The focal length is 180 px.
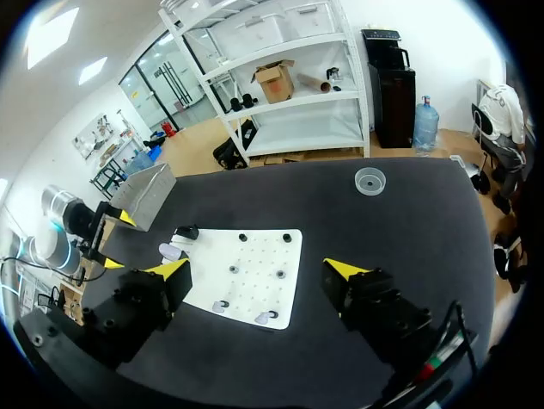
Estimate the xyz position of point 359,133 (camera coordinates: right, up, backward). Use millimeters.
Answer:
(757, 600, -1340)

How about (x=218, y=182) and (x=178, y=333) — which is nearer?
(x=178, y=333)

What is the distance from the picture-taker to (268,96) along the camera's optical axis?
3.759 ft

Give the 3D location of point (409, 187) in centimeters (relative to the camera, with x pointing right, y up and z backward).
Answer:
(26.2, 3.0, -27.1)

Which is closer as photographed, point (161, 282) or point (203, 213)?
point (161, 282)

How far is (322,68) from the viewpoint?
1.213 m

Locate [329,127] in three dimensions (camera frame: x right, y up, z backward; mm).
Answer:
(538, 698, -1511)

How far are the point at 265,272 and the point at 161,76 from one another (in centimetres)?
443.8

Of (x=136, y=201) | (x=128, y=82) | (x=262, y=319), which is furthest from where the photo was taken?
(x=128, y=82)

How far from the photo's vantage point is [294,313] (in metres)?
0.218

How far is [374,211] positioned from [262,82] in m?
1.137

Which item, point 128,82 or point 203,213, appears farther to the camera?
point 128,82

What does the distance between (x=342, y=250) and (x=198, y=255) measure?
26.1cm

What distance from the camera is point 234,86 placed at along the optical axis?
150.5 centimetres

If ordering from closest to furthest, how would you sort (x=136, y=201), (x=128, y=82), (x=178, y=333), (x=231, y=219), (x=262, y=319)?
(x=262, y=319) < (x=178, y=333) < (x=231, y=219) < (x=136, y=201) < (x=128, y=82)

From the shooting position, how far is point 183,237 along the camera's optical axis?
1.223 ft

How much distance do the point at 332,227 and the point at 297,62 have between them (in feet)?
5.178

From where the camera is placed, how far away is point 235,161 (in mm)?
1798

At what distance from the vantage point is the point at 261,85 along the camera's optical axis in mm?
1074

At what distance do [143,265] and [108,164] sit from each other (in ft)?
12.464

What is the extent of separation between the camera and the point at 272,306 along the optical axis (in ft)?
0.750

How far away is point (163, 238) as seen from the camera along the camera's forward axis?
403mm

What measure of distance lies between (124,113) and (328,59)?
15.822 ft
